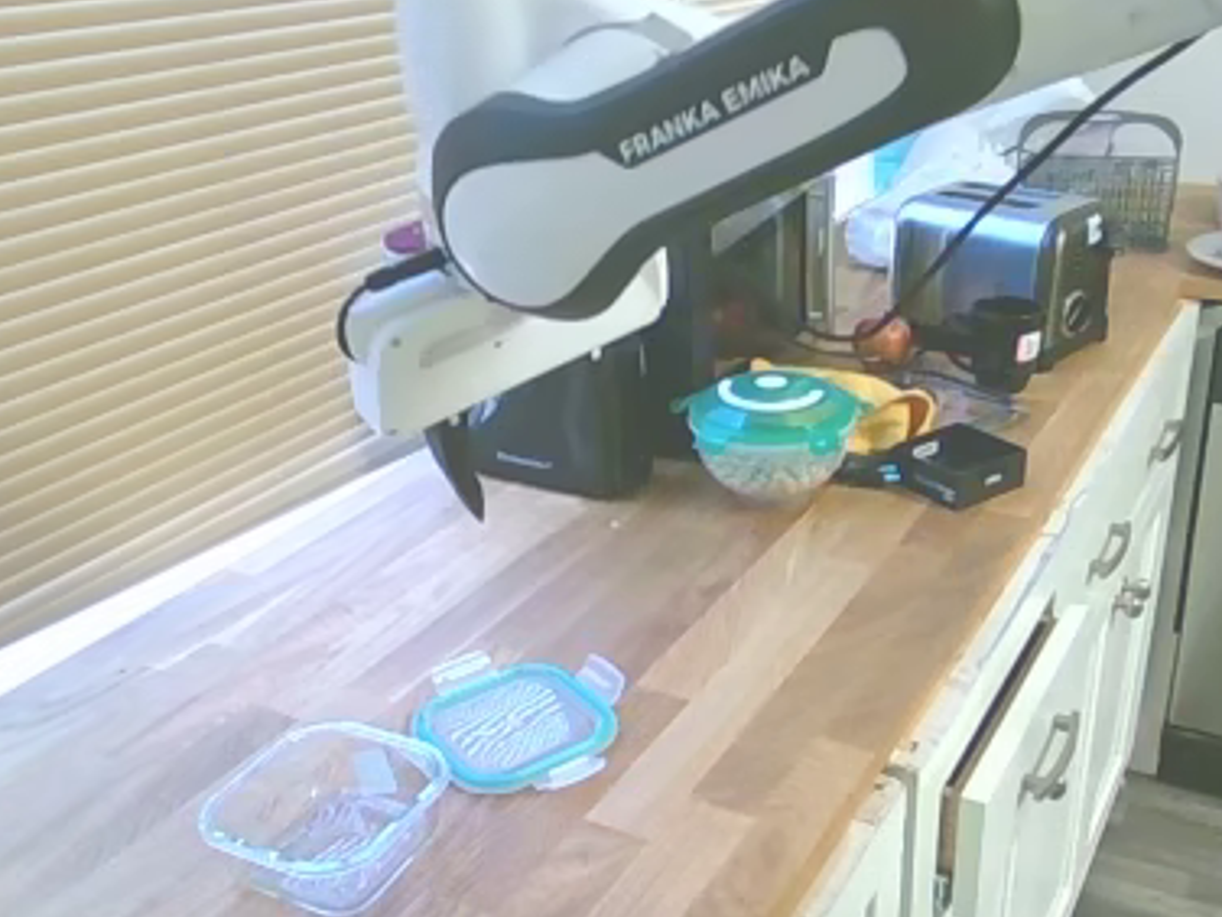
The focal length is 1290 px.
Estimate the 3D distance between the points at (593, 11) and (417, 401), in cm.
22.8
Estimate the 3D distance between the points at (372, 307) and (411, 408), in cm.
6.1
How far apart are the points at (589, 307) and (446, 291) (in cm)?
16.1
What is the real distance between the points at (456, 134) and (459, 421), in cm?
23.9
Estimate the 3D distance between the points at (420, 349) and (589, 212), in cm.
20.7
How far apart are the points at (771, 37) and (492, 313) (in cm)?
29.2
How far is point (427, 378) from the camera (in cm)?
69.1
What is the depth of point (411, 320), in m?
0.662
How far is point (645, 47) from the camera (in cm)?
54.8
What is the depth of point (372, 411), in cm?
68.3
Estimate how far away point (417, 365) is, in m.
0.682
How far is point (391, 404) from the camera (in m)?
0.685
